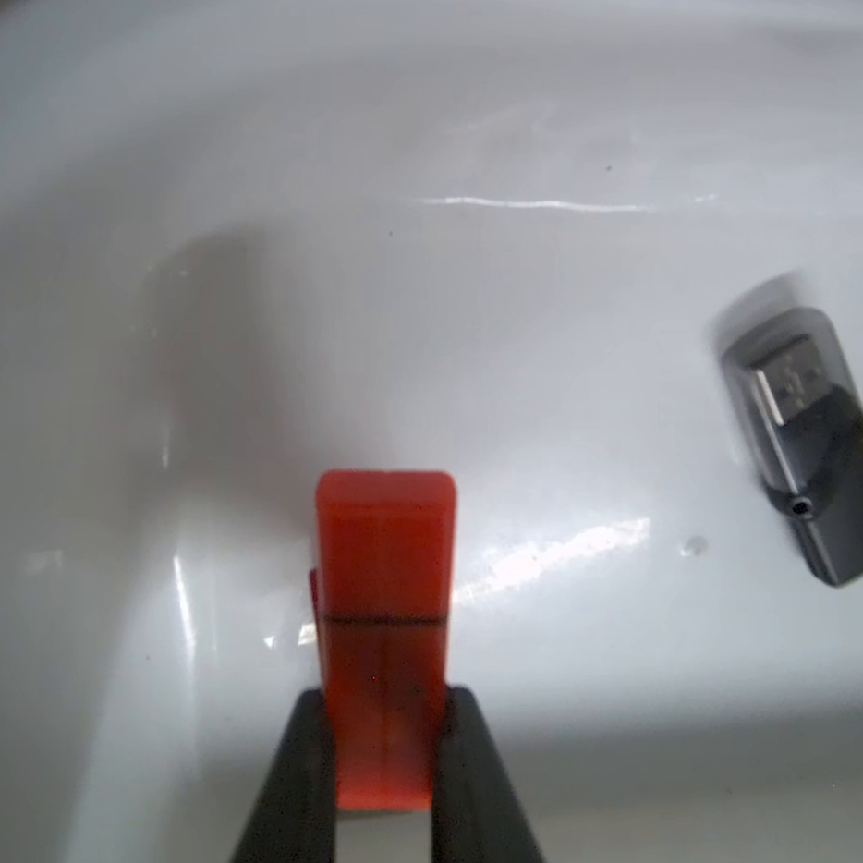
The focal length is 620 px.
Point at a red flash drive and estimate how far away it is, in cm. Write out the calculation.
Pixel: (377, 746)
Edges: (320, 639), (446, 642)
Size in pixels = √((446 - 320)² + (642 - 639)²) = 126 px
Real size ≈ 1.6 cm
Depth = focal length × real size / size in pixels = 620 × 1.6 / 126 = 7.9 cm
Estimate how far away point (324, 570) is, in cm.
7.5
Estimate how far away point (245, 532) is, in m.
0.115
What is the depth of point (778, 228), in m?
0.112
